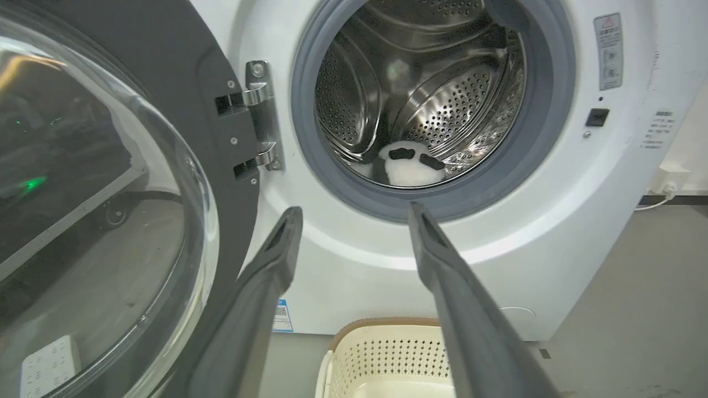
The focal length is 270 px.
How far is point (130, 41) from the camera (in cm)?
19.3
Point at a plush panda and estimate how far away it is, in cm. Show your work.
Pixel: (404, 165)
Edge pixels: (371, 163), (444, 163)
Size in the image = 444 − 371 = 73 px
Real size ≈ 14.3 cm
Distance from the camera = focal length × real size / size in the image = 270 × 14.3 / 73 = 52.9 cm
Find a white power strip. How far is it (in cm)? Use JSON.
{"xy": [57, 371], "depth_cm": 22.0}
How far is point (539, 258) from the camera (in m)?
0.412
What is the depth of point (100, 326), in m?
0.245
